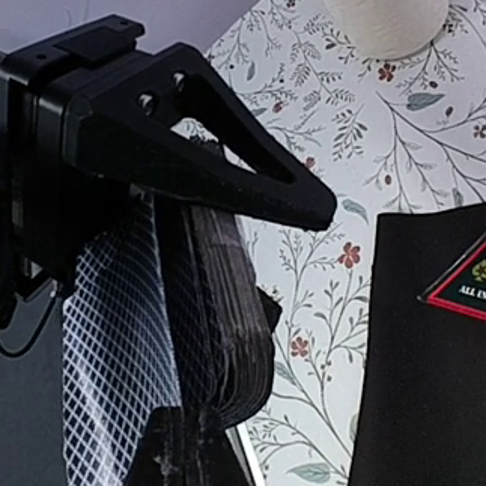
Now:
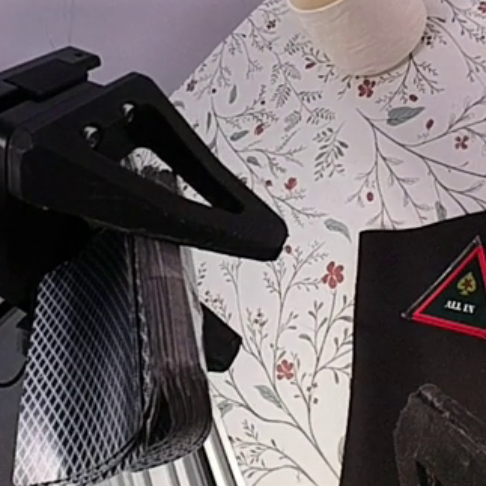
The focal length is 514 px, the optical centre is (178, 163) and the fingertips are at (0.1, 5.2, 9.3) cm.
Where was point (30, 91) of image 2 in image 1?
[83, 57]
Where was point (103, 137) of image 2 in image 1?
[157, 106]
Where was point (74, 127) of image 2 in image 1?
[130, 94]
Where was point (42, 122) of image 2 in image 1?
[100, 89]
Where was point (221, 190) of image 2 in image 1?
[272, 160]
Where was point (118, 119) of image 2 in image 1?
[169, 88]
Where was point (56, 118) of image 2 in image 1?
[113, 85]
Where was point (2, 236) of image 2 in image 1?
[51, 205]
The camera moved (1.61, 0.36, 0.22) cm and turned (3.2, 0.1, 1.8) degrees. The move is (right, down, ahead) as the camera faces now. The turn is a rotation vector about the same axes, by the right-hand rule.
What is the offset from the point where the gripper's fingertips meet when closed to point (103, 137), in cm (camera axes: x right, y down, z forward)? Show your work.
Same point in image 1: (157, 106)
Lens distortion: small
Corrected for the turn = (157, 106) rotated by (-3.2, -0.1, -1.8) degrees = (155, 136)
Shift in x = 155 - 103 = 52 px
Pixels from centre = 155 - 178 = -23 px
Depth = (focal length * move right - pixels from centre * move ahead) / shift = (514 * 1.61 - (-23) * 0.22) / 52 = (827.54 - (-5.06)) / 52 = 832.6 / 52 = 16.0 cm
Right of the camera = (x - centre x) * depth / focal length = (103 - 178) * 16.0 / 514 = -2.3 cm
Down from the camera = (y - centre y) * depth / focal length = (137 - 163) * 16.0 / 514 = -0.8 cm
Offset = (right, down, depth) - fingertips = (-2.3, -0.8, 16.0) - (0.1, 5.2, 9.3) = (-2.4, -6.0, 6.7) cm
Between the fingers? no
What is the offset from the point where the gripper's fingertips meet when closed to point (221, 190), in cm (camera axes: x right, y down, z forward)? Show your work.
Same point in image 1: (272, 160)
Lens distortion: small
Corrected for the turn = (272, 160) rotated by (-3.2, -0.1, -1.8) degrees = (271, 186)
Shift in x = 271 - 221 = 50 px
Pixels from centre = 271 - 178 = 93 px
Depth = (focal length * move right - pixels from centre * move ahead) / shift = (514 * 1.61 - 93 * 0.22) / 50 = (827.54 - 20.46) / 50 = 807.08 / 50 = 16.1 cm
Right of the camera = (x - centre x) * depth / focal length = (221 - 178) * 16.1 / 514 = 1.3 cm
Down from the camera = (y - centre y) * depth / focal length = (190 - 163) * 16.1 / 514 = 0.8 cm
Offset = (right, down, depth) - fingertips = (1.3, 0.8, 16.1) - (0.1, 5.2, 9.3) = (1.2, -4.4, 6.8) cm
Between the fingers? no
